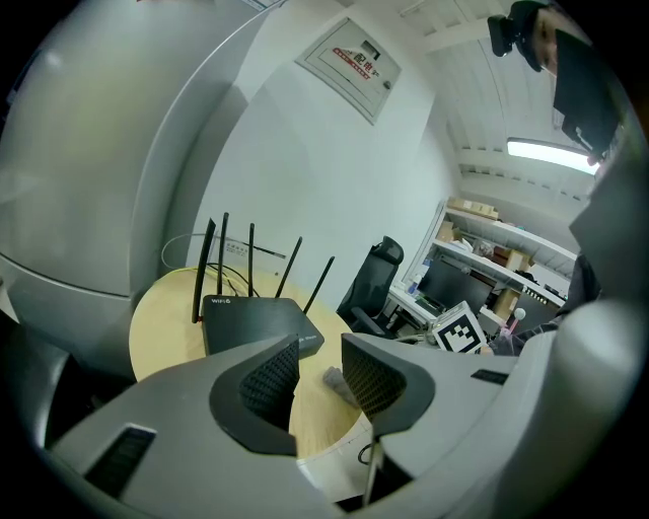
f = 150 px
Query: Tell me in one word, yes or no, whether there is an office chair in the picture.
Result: Yes
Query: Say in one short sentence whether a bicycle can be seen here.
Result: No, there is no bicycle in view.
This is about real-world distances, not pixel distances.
Query: How far apart, point to point, are pixel (287, 141) and pixel (347, 326)?
Result: 754 millimetres.
Query: Depth estimate for the router at (254, 319), please.
Result: 299 millimetres.
Query: Please report the distance between the lens and the point at (334, 377).
Result: 272 millimetres.
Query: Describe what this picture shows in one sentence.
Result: A wide-angle view past a gripper's two dark jaws shows a black router with several antennas on a round wooden table, with an office chair, a cluttered desk and shelves behind it and a person at the upper right.
Query: What depth would a depth sensor at the camera report for pixel (287, 141)?
Result: 516 millimetres.
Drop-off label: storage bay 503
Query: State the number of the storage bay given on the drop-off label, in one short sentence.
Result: The storage bay number is 503.
